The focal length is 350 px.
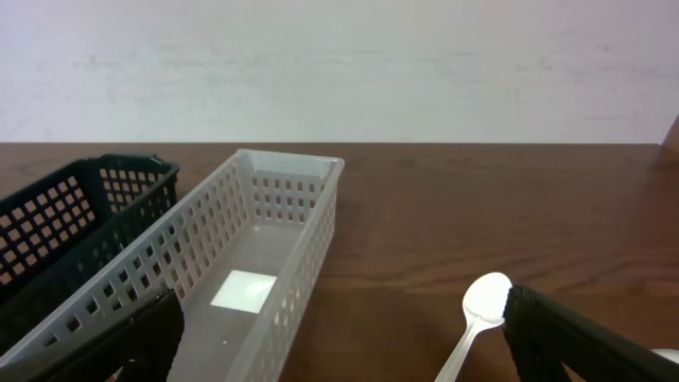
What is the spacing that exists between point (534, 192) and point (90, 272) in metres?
0.513

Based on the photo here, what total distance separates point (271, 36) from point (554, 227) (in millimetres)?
466

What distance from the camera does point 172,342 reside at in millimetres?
91

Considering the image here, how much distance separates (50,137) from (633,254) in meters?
0.907

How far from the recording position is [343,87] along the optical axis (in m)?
0.567

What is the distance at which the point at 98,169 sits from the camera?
0.369m

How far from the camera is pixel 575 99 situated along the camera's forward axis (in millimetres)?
571

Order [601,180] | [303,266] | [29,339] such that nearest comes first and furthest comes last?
[29,339] < [303,266] < [601,180]

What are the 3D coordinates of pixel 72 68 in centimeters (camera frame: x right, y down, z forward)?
(-43.4, -19.9, 56.0)

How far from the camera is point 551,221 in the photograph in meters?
0.414

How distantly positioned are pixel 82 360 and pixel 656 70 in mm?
765

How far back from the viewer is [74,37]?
0.533 m

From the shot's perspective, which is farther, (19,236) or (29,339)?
(19,236)

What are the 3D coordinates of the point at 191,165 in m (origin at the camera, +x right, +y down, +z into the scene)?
(-0.233, -0.039, 0.553)

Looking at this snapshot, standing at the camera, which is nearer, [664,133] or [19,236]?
[19,236]

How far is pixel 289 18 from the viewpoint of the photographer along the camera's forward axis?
50.5 cm

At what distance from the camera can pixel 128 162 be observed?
1.197ft

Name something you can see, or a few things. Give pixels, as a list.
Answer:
- clear basket (256, 244)
